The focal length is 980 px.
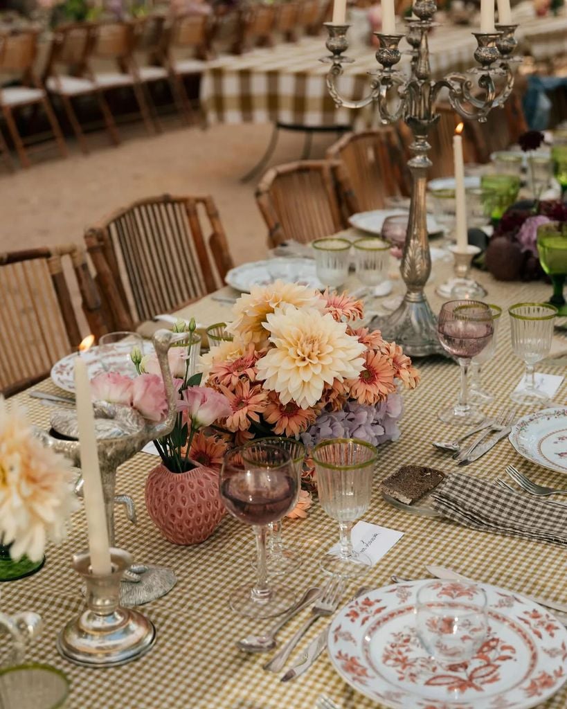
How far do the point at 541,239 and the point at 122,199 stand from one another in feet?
14.5

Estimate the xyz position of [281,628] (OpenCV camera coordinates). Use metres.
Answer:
(0.00, 0.29, 1.04)

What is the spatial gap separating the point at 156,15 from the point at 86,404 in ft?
23.7

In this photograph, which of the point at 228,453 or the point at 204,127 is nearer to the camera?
the point at 228,453

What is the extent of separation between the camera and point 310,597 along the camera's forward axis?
1.09 m

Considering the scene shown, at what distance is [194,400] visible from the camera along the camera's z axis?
119 centimetres

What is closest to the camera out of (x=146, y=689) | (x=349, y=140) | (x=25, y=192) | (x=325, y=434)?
(x=146, y=689)

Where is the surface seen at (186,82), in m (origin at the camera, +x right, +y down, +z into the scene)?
(-0.84, -2.35, 8.45)

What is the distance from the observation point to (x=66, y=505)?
86 centimetres

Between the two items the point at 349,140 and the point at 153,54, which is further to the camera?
the point at 153,54

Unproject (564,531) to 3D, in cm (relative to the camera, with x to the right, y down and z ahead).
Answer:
(35, 22, 122)

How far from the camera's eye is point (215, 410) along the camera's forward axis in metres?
1.19

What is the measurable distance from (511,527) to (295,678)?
0.39 meters

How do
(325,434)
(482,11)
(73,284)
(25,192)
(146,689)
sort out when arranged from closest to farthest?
1. (146,689)
2. (325,434)
3. (482,11)
4. (73,284)
5. (25,192)

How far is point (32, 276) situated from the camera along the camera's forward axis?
210 centimetres

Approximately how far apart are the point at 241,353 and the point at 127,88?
713 centimetres

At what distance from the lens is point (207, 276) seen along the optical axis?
8.33ft

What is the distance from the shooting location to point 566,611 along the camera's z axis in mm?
1047

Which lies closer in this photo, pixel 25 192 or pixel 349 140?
pixel 349 140

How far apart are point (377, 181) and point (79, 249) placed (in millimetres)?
1402

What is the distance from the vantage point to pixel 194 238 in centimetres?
253

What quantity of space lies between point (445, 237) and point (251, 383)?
1276mm

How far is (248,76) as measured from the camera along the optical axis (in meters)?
5.36
